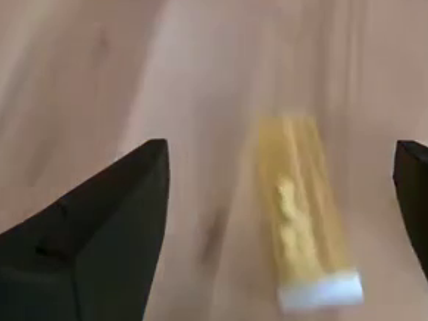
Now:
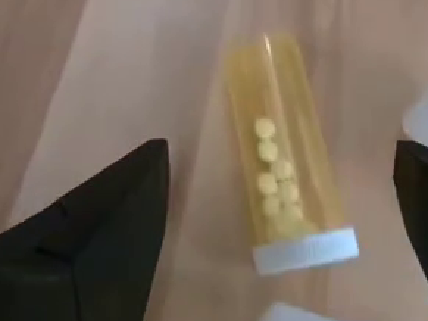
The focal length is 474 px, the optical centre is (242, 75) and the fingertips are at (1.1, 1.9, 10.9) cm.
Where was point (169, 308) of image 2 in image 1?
out of view
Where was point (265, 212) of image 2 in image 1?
[287, 259]
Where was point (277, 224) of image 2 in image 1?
[296, 270]
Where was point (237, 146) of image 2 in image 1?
[264, 205]
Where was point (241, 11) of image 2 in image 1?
[267, 86]
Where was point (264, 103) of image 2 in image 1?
[285, 168]
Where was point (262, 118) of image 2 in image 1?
[284, 177]
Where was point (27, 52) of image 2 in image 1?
[94, 125]
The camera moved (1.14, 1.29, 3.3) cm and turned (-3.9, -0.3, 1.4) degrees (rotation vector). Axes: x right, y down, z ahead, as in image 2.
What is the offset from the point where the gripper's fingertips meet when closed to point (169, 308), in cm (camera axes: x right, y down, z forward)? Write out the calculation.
Match in image 1: out of view, so can't triangulate
Estimated depth: about 12.4 cm
Right of the camera = (x - centre x) * depth / focal length = (169 - 242) * 12.4 / 474 = -1.9 cm
Down from the camera = (y - centre y) * depth / focal length = (308 - 75) * 12.4 / 474 = 6.1 cm
Offset = (right, down, depth) - fingertips = (-1.9, 6.1, 12.4) - (1.1, 1.9, 10.9) = (-3.0, 4.2, 1.5) cm
Would closing now pinch that exact spot? no
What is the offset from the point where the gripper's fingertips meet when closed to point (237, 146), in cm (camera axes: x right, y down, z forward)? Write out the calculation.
Match in image 1: (264, 205)
Lens distortion: small
With the camera's turn undone = (264, 205) rotated by (3.9, 0.3, -1.4) degrees = (269, 170)
Disparity in x = 269 - 237 = 32 px
Pixels from centre = 269 - 242 = 27 px
Depth = (focal length * move right - pixels from centre * move ahead) / disparity = (474 * 1.14 - 27 * 3.3) / 32 = (540.36 - 89.1) / 32 = 451.26 / 32 = 14.1 cm
Right of the camera = (x - centre x) * depth / focal length = (237 - 242) * 14.1 / 474 = -0.1 cm
Down from the camera = (y - centre y) * depth / focal length = (146 - 75) * 14.1 / 474 = 2.1 cm
Offset = (right, down, depth) - fingertips = (-0.1, 2.1, 14.1) - (1.1, 1.9, 10.9) = (-1.2, 0.2, 3.2) cm
Would closing now pinch that exact spot? no
